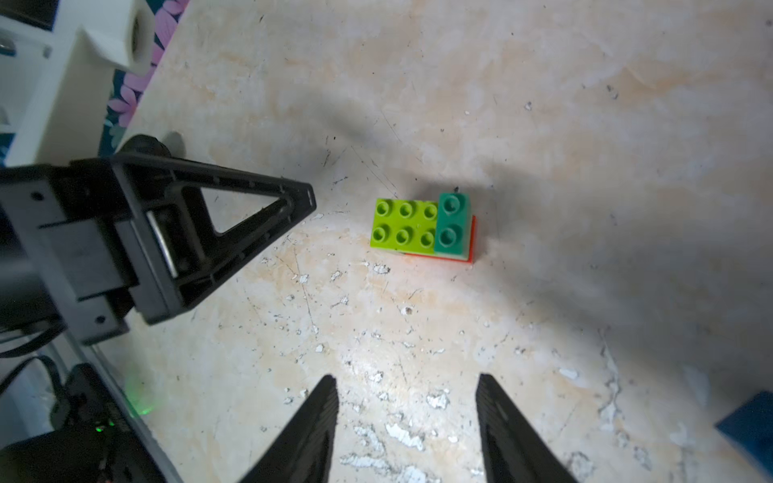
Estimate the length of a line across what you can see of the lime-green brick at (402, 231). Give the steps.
Real span ≈ 2.9 cm
Edge pixels: (401, 251), (406, 200)
Span in the image = √((406 - 401)² + (251 - 200)²) = 51 px
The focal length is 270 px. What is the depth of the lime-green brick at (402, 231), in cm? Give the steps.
Depth = focal length · real span / span in the image = 270 · 2.9 / 51 = 15.4 cm
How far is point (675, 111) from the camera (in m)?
0.176
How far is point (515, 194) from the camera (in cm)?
19.9
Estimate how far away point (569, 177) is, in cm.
18.9
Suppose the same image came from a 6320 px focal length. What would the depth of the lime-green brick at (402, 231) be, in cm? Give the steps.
Depth = focal length · real span / span in the image = 6320 · 2.9 / 51 = 359.4 cm
